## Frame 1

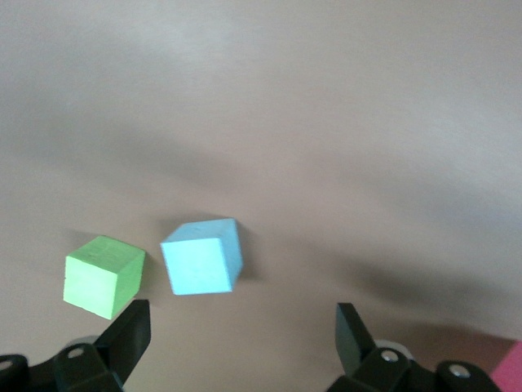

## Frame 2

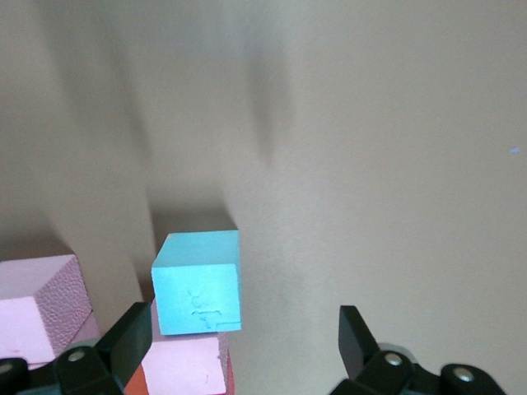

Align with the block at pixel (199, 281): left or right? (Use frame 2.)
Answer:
left
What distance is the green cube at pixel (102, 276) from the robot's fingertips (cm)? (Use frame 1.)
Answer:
~23.4 centimeters
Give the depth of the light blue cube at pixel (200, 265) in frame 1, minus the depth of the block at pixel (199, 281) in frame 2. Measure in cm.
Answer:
10.5 centimeters
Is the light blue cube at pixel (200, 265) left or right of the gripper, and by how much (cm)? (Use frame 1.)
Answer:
5.3 centimeters left
